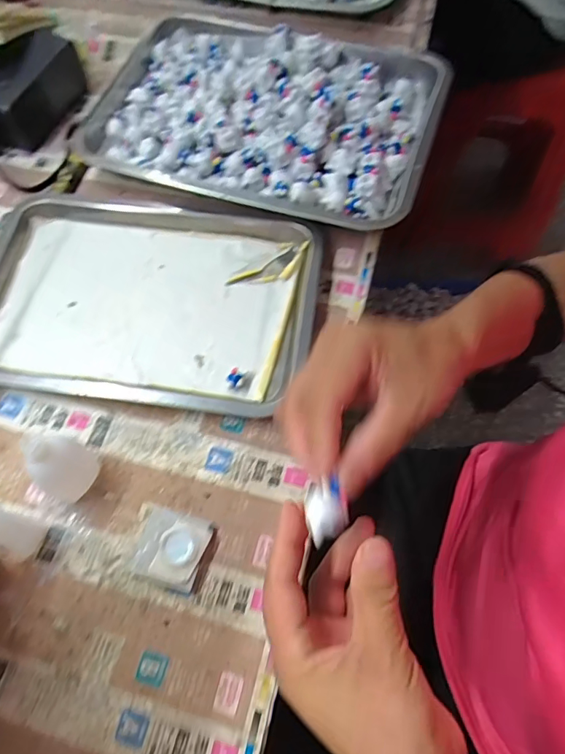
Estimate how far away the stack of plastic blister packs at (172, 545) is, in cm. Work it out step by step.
Endpoints: (188, 515), (160, 587)
True size: about 5.7 cm
Size in the image = sqrt((188 - 160)^2 + (587 - 515)^2) = 77 px
Focal length: about 470 px
Distance from the camera = focal length * true size / size in the image = 470 * 5.7 / 77 = 34.8 cm
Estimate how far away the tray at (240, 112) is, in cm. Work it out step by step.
Endpoints: (102, 93), (427, 156)
True size: about 34.9 cm
Size in the image = sqrt((427 - 102)^2 + (156 - 93)^2) = 331 px
Distance from the camera = focal length * true size / size in the image = 470 * 34.9 / 331 = 49.6 cm
